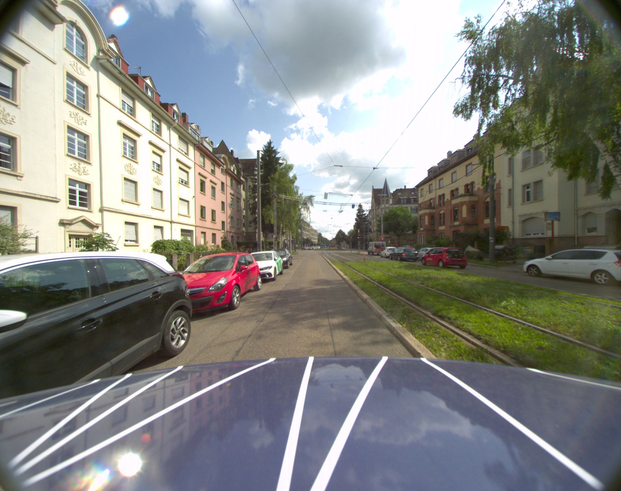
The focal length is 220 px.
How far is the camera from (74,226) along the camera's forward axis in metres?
12.5

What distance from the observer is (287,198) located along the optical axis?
95.7ft

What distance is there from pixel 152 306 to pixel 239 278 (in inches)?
129

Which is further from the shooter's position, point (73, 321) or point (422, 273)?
point (422, 273)

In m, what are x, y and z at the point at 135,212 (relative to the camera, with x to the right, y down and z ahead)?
(-13.55, -2.70, 16.74)

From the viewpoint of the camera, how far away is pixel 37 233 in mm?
10808

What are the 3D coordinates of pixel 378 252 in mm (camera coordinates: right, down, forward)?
(11131, 811, 36196)

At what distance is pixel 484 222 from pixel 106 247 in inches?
1523

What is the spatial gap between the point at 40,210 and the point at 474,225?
41623 millimetres

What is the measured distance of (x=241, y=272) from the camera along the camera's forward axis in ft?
20.5

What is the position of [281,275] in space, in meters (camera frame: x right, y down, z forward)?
(-1.75, 1.62, 12.74)

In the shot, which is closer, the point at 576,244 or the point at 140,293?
the point at 140,293

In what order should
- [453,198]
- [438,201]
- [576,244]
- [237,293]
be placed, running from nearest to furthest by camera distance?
[237,293] < [576,244] < [453,198] < [438,201]

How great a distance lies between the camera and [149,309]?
2.83 meters

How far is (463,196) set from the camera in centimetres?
3122

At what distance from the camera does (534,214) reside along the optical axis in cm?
2141

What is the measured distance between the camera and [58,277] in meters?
2.03

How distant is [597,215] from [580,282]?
43.1 feet

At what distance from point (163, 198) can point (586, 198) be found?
3680 centimetres

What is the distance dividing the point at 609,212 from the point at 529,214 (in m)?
5.00

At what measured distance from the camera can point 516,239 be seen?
23.4m

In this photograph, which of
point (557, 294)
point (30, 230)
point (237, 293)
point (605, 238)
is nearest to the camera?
point (237, 293)

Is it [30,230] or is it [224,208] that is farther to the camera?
[224,208]
